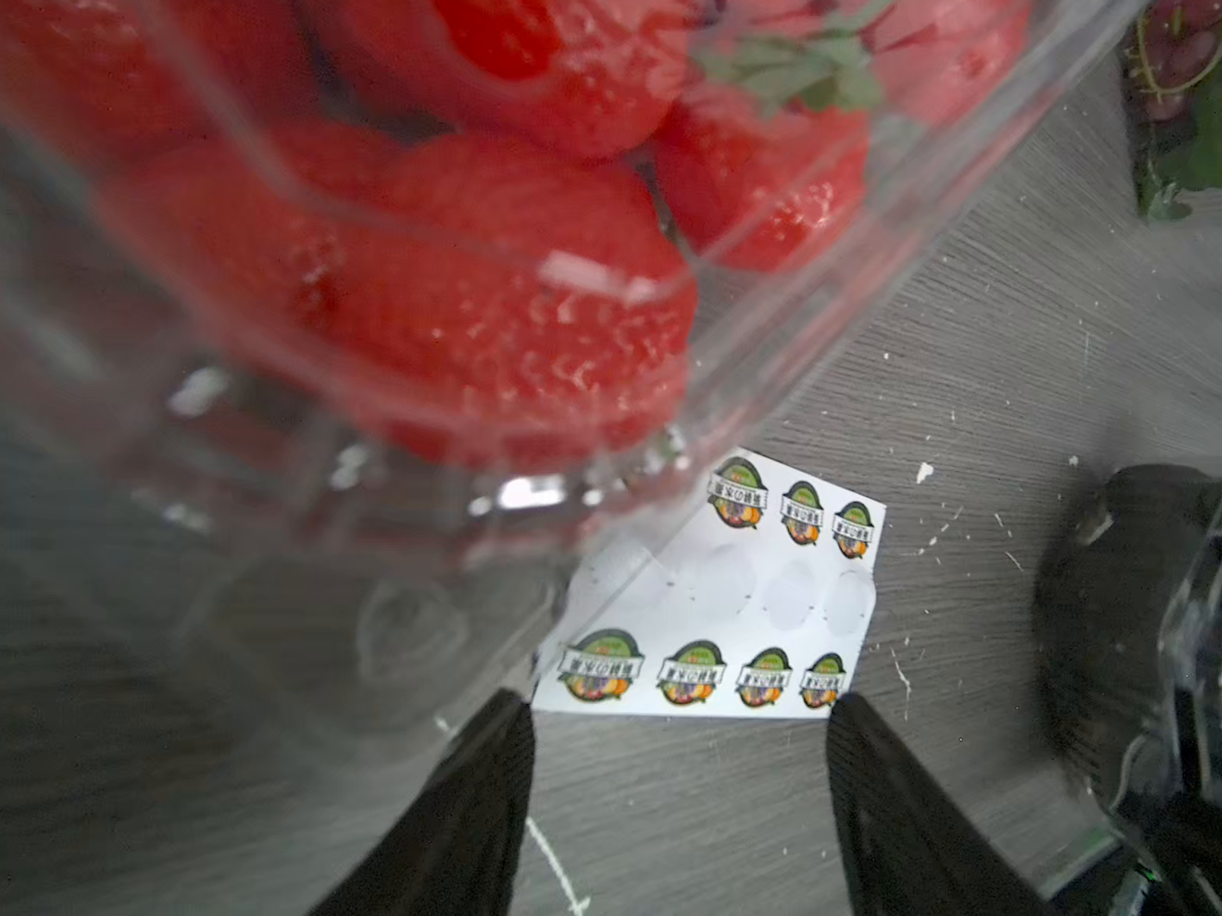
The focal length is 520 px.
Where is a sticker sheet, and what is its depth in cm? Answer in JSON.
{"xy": [726, 594], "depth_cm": 15.2}
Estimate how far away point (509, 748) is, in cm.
8.7
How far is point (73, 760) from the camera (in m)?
0.083
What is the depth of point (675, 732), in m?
0.149
